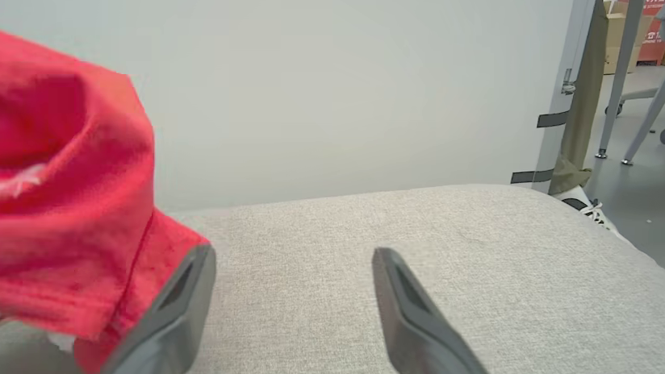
**how far apart the spot at column 351, row 168 and the spot at column 69, row 244
(Unit: centimetres) Return JSON.**
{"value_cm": 53.0}

**What distance is the spot at column 437, row 285 from the camera at, in centimetres? Return JSON.**
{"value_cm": 31.4}

**Distance to the spot at column 223, row 22 exceeds distance to the spot at column 621, row 263 by how much, in centimetres? Return JSON.**
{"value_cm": 19.4}

**Guess how far the spot at column 69, row 244 is from the lens. (Unit: centimetres) Return JSON.**
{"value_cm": 15.8}

